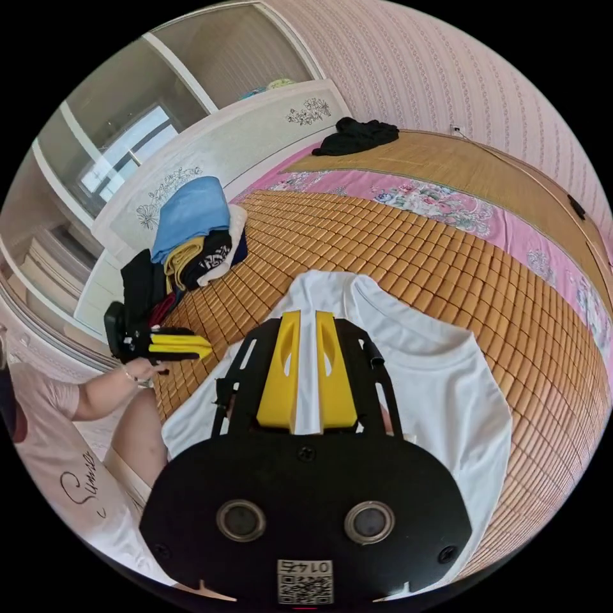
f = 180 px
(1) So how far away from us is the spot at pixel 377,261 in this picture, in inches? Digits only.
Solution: 11.0
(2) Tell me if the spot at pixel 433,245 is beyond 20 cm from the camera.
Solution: yes
